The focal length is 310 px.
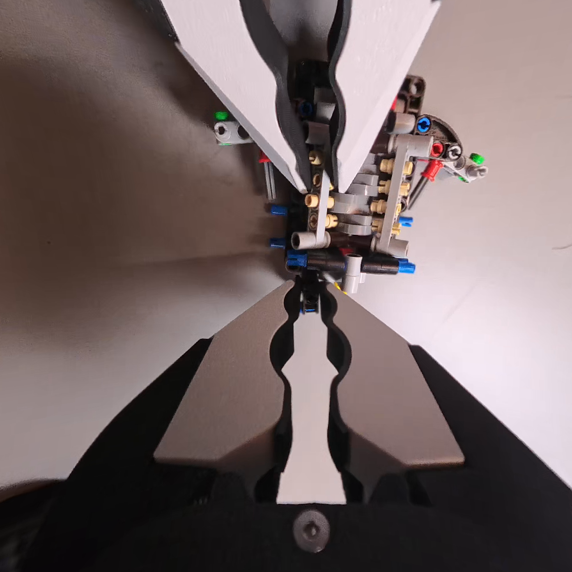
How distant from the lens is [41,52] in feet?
0.47

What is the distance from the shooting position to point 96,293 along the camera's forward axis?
6.85 inches

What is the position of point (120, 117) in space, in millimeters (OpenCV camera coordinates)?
(-71, -72, 151)

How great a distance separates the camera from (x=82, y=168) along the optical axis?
0.16m

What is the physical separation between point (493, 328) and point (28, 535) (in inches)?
12.46

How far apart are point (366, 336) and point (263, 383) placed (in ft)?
0.12

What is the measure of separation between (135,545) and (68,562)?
0.039ft

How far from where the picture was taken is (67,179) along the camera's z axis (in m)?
0.16

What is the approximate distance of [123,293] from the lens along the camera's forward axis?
6.86 inches

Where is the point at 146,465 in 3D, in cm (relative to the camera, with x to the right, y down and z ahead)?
(-2.7, 3.6, 6.2)

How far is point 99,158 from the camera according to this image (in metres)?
0.16

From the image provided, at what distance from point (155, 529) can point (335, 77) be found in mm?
107

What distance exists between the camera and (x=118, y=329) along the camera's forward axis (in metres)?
0.18

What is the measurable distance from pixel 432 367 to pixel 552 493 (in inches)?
1.39

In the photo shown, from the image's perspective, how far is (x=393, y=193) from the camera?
0.13 m

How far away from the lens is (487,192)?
0.16m

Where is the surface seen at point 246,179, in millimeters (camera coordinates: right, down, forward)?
(-18, -50, 159)

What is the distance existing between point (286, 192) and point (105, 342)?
129 millimetres
